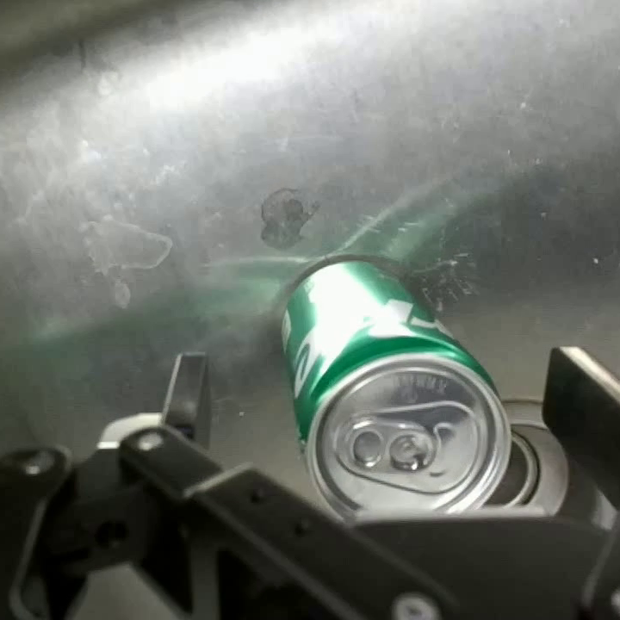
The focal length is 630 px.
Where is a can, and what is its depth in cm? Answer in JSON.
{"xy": [347, 319], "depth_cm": 19.0}
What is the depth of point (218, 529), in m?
0.088
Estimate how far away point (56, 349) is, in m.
0.264
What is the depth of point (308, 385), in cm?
17.7
